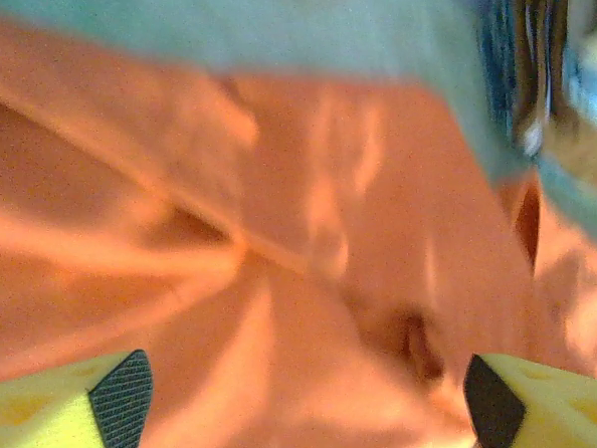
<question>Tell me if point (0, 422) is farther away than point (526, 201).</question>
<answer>no</answer>
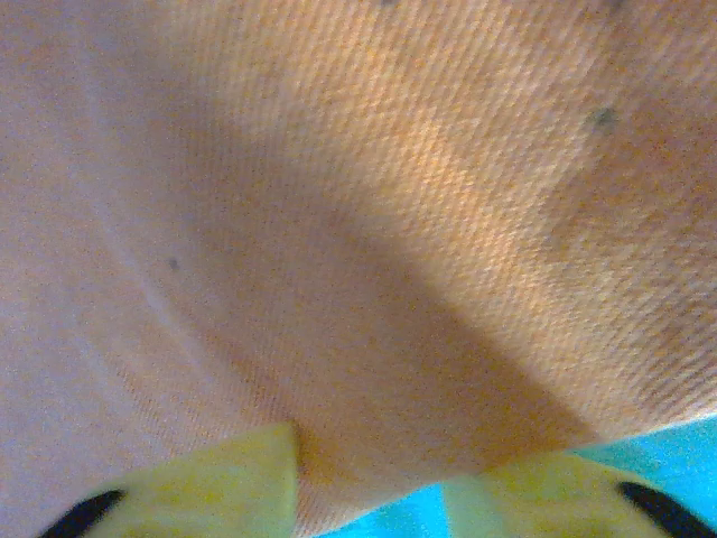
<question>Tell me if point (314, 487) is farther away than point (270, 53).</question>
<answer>yes</answer>
